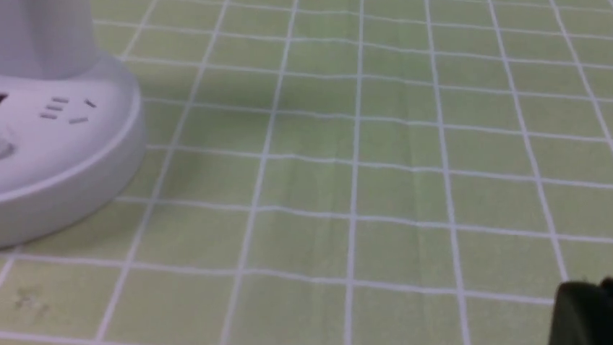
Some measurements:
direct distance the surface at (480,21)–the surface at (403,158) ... 17 centimeters
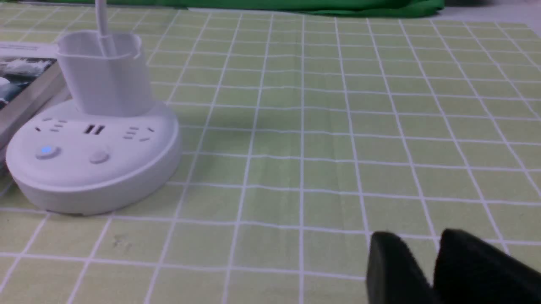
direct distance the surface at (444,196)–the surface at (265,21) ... 39 centimeters
